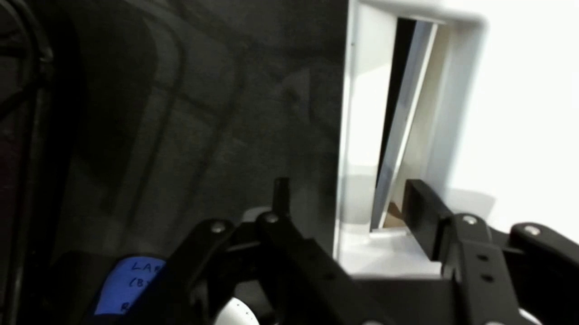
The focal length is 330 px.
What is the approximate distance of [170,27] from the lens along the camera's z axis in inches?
6.85

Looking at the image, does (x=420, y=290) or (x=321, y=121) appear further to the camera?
(x=321, y=121)

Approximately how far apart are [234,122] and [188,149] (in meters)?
0.036

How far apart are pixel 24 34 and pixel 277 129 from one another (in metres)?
0.124

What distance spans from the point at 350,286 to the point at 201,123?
0.487 ft

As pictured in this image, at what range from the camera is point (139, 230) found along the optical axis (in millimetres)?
240

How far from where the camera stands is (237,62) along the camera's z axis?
18.3cm

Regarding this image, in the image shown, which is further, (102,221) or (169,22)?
(102,221)

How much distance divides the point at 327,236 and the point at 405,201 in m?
0.090

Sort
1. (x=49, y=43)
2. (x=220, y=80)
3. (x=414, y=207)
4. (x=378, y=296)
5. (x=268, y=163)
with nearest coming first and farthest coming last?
(x=378, y=296) < (x=49, y=43) < (x=414, y=207) < (x=220, y=80) < (x=268, y=163)

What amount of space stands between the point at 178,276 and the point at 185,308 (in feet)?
0.039

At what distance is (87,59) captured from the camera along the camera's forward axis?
0.597 ft

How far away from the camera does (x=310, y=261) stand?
0.091 m

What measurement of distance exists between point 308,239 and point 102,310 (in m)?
0.173

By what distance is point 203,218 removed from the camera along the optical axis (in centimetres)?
23.5

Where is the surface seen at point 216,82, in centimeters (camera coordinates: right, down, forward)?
(-4.2, -4.6, 18.8)

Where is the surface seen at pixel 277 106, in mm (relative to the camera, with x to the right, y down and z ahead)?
(-7, -33, 196)

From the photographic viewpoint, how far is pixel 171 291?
0.085 meters

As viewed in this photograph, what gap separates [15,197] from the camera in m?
0.167

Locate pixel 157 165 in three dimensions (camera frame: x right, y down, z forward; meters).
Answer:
(-0.086, 0.002, 0.214)

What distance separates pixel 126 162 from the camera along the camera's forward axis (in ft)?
0.699

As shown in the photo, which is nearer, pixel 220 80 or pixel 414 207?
pixel 414 207

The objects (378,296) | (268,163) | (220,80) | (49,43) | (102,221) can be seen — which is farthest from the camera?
(102,221)
